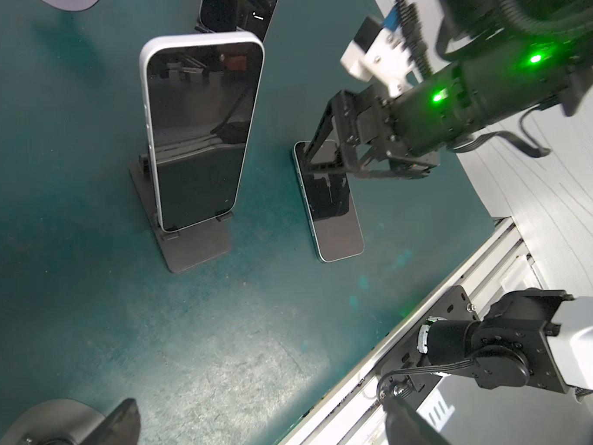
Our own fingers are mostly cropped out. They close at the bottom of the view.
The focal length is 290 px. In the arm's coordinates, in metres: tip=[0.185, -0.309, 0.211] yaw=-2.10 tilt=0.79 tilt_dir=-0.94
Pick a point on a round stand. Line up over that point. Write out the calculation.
Round stand: pixel (48, 420)
Where the gripper would land: (176, 359)
Gap right in the picture ≈ -0.096 m
Gap up in the picture ≈ -0.039 m
Picture right, in the arm's axes = (cos(yaw), sin(yaw)) = (cos(-2.10), sin(-2.10)) = (-0.505, -0.863)
Picture up, in the arm's axes = (-sin(yaw), cos(yaw)) = (0.863, -0.505)
Move = gap right × picture right + gap up × picture up = -0.096 × (-0.505, -0.863) + (-0.039) × (0.863, -0.505) = (0.015, 0.103) m
Goal = tip + move = (0.185, -0.309) + (0.015, 0.103) = (0.200, -0.206) m
Length of the move = √(0.015² + 0.103²) = 0.104 m
Lined up before moving (within 0.02 m)? 0.104 ≥ 0.02, so no
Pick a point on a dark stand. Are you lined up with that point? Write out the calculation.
Dark stand: pixel (197, 246)
Where the gripper would land: (176, 359)
Gap right in the picture ≈ 0.012 m
Gap up in the picture ≈ 0.103 m
Picture right, in the arm's axes = (cos(yaw), sin(yaw)) = (cos(-2.10), sin(-2.10)) = (-0.505, -0.863)
Picture up, in the arm's axes = (-sin(yaw), cos(yaw)) = (0.863, -0.505)
Move = gap right × picture right + gap up × picture up = 0.012 × (-0.505, -0.863) + 0.103 × (0.863, -0.505) = (0.083, -0.062) m
Goal = tip + move = (0.185, -0.309) + (0.083, -0.062) = (0.268, -0.371) m
Length of the move = √(0.083² + (-0.062)²) = 0.104 m
Lined up (within 0.02 m)? 0.104 ≥ 0.02, so no
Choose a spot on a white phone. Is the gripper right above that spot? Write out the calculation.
White phone: pixel (201, 135)
Where the gripper would land: (176, 359)
Gap right in the picture ≈ -0.009 m, ignoring height (the point only appears right of the landing spot because of the viewpoint)
Gap up in the picture ≈ 0.143 m
Picture right, in the arm's axes = (cos(yaw), sin(yaw)) = (cos(-2.10), sin(-2.10)) = (-0.505, -0.863)
Picture up, in the arm's axes = (-sin(yaw), cos(yaw)) = (0.863, -0.505)
Move = gap right × picture right + gap up × picture up = -0.009 × (-0.505, -0.863) + 0.143 × (0.863, -0.505) = (0.128, -0.064) m
Goal = tip + move = (0.185, -0.309) + (0.128, -0.064) = (0.313, -0.373) m
Length of the move = √(0.128² + (-0.064)²) = 0.143 m
Lined up (within 0.02 m)? 0.143 ≥ 0.02, so no
